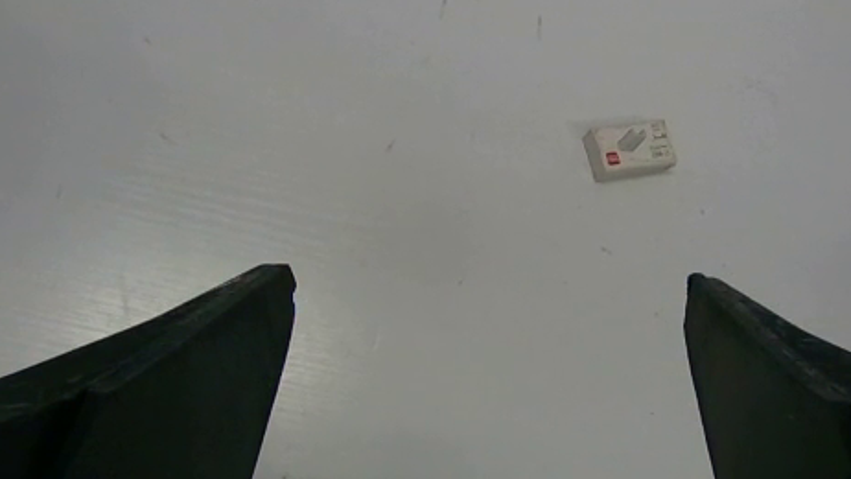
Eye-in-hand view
**Question:** How wide must the gripper open to fit around the small white eraser?
**Answer:** 33 mm

